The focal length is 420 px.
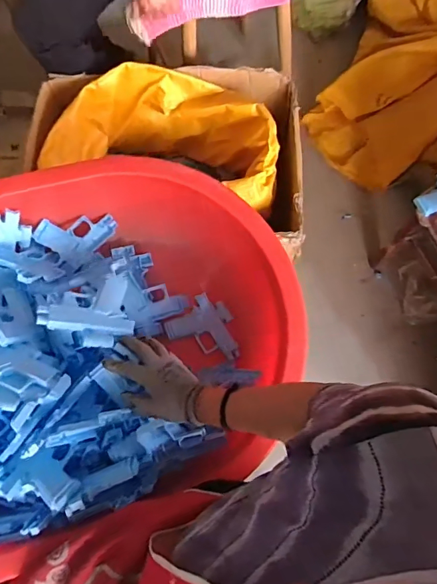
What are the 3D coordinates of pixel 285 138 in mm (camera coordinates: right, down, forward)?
(167, -382, 1052)

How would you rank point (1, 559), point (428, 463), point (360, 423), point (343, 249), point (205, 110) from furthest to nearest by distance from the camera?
point (343, 249)
point (205, 110)
point (1, 559)
point (360, 423)
point (428, 463)

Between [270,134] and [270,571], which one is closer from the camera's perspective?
[270,571]

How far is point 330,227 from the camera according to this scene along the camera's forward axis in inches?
53.97

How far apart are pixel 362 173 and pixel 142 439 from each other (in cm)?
108.3

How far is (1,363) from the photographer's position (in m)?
0.65

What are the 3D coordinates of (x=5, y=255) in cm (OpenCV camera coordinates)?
(-38.3, -6.5, 76.2)

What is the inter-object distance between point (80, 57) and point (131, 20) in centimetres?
21.1

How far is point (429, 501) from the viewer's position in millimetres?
211

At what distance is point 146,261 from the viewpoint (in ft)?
2.78

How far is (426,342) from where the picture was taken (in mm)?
1123

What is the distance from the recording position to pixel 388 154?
1.28 metres

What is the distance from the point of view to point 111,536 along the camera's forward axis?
54.6 centimetres

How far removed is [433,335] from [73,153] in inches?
40.21

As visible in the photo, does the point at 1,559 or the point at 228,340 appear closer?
the point at 1,559

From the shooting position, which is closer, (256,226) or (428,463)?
(428,463)

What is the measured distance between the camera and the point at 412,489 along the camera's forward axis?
218 mm

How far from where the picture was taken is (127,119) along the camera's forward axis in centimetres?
110.4

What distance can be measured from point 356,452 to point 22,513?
1.912 ft

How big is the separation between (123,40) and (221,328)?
101.9cm

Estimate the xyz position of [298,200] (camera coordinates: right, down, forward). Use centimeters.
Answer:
(17.0, -19.3, 89.8)

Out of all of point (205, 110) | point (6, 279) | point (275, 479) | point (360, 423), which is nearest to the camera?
point (360, 423)

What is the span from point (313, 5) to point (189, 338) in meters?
1.20
